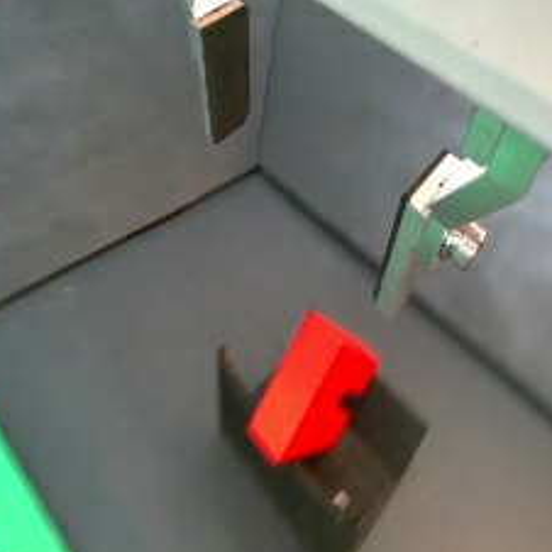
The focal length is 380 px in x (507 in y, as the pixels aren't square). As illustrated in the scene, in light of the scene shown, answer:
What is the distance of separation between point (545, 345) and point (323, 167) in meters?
0.27

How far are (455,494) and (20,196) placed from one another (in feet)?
1.42

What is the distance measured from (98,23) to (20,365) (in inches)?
11.15

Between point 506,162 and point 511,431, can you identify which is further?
point 511,431

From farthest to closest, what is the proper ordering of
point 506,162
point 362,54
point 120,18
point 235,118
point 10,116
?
1. point 362,54
2. point 120,18
3. point 10,116
4. point 235,118
5. point 506,162

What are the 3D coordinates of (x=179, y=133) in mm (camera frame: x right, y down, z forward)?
(-117, -130, 462)

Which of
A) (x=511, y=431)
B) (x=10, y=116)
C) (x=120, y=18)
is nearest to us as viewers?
(x=511, y=431)

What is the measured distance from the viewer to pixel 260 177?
0.53m

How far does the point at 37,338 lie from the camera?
13.49 inches

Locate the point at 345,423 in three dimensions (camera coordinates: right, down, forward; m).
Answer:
(0.055, 0.088, 0.302)

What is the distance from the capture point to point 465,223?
0.314 ft

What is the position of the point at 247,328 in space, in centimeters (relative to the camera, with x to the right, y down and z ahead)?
(-2.7, 3.8, 37.1)

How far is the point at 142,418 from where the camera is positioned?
0.31m

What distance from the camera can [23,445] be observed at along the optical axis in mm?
285

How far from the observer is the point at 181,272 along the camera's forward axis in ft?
1.33

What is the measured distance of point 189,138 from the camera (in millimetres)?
470

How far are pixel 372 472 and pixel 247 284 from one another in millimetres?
187

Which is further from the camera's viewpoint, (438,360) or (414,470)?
(438,360)

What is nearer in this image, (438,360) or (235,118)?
(235,118)

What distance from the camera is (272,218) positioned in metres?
0.48

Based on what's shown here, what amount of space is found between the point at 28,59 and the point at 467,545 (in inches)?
19.80

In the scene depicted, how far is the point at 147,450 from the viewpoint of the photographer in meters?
0.29

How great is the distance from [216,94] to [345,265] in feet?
1.01
